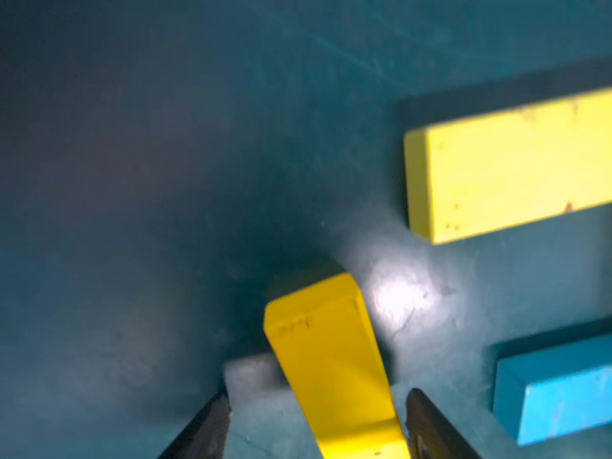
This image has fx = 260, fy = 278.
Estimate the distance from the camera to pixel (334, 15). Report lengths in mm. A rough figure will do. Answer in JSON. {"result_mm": 67}
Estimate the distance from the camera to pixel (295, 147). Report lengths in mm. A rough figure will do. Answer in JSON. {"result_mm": 74}
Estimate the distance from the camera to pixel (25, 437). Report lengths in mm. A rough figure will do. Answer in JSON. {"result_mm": 89}
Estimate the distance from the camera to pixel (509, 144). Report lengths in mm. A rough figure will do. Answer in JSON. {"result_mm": 66}
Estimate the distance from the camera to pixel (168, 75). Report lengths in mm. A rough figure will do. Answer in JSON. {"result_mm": 68}
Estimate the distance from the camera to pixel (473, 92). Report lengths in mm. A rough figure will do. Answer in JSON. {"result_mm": 74}
